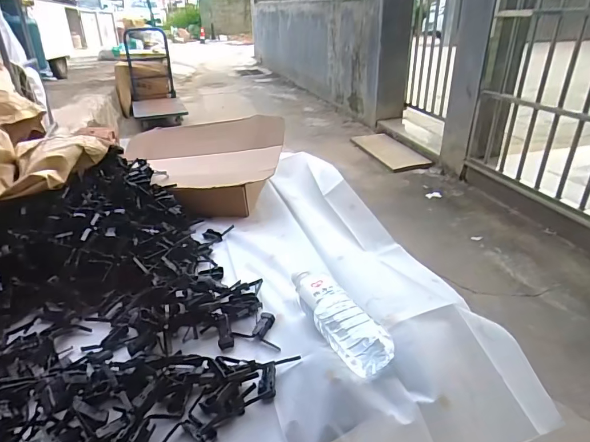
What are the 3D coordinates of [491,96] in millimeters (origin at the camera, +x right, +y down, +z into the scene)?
(1031, -651, 2047)

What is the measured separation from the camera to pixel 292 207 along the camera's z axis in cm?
92.5

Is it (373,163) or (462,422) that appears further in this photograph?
(373,163)

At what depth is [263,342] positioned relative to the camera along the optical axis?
1.867 feet

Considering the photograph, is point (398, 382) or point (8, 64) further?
point (8, 64)

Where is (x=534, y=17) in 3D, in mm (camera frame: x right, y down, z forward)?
(1098, -930, 1791)

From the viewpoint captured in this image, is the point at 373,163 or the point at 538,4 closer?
the point at 538,4

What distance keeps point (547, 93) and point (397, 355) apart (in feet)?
5.797

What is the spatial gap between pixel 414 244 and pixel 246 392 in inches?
62.57

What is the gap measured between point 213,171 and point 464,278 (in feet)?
4.119

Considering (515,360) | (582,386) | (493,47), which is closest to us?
(515,360)

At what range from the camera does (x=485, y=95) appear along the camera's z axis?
6.788ft

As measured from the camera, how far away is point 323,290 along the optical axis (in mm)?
568

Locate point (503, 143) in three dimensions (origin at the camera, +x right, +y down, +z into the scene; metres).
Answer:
(1.139, -0.427, 2.138)

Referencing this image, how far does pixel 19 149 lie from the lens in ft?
2.763

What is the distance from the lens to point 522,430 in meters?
0.448

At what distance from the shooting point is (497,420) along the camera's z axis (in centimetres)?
45.8

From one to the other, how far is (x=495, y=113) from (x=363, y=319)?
198.3 cm

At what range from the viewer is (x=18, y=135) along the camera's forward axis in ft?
4.659

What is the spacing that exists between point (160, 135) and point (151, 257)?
487 mm

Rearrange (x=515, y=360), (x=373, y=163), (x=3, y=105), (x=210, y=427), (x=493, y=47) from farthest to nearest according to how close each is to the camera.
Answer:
(x=373, y=163) → (x=493, y=47) → (x=3, y=105) → (x=515, y=360) → (x=210, y=427)

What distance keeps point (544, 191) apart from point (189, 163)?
1.636m

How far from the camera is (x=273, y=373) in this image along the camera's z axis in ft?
1.666
